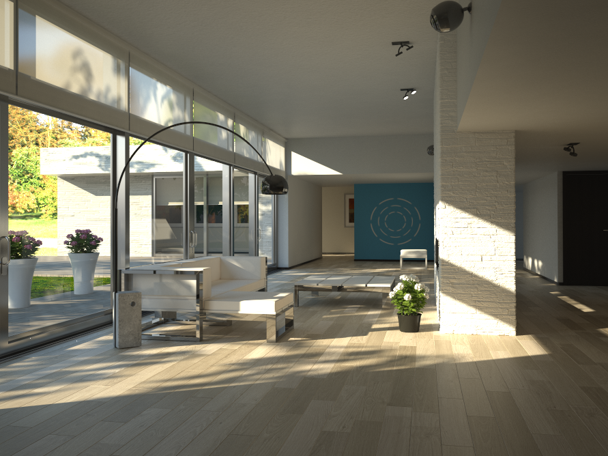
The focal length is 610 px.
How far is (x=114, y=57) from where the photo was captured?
6.31 m

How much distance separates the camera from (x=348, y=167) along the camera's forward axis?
13.8m

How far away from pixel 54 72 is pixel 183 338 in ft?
8.60

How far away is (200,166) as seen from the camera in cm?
892

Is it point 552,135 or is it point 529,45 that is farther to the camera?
point 552,135

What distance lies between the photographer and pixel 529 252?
13.2m

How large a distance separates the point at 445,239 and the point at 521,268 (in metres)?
9.23

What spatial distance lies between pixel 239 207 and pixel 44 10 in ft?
20.4

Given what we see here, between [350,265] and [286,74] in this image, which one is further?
[350,265]

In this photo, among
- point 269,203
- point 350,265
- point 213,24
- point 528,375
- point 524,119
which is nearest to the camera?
point 528,375

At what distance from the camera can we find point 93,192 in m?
6.21

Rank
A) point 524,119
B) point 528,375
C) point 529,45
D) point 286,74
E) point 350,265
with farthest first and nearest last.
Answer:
point 350,265
point 286,74
point 524,119
point 528,375
point 529,45

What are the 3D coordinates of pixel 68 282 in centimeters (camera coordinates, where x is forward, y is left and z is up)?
(578, 225, -53)

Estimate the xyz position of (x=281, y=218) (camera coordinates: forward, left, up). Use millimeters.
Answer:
(14130, 527, 216)

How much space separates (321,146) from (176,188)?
6.38m

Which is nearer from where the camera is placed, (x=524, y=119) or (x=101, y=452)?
(x=101, y=452)

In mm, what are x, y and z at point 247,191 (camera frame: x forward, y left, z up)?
(11608, 1089, 702)

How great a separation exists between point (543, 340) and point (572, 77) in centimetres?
275

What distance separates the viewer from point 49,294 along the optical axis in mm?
5482

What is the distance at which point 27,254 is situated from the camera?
5176 mm

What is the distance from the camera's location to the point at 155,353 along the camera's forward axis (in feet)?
16.4

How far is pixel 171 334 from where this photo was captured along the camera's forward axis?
5844 millimetres

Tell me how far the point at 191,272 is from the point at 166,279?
306 mm
